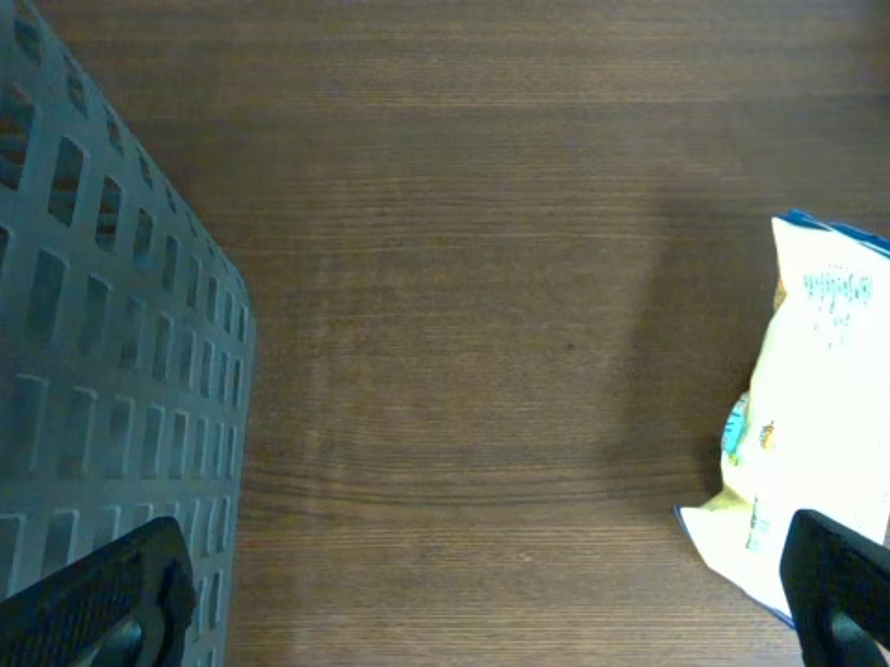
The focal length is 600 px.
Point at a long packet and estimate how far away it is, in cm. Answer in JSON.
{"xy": [824, 415], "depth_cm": 31.2}
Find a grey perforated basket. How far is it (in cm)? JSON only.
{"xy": [76, 332], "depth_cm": 18.5}
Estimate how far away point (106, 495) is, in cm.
20.7
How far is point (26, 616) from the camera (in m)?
0.064
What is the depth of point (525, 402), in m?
0.375
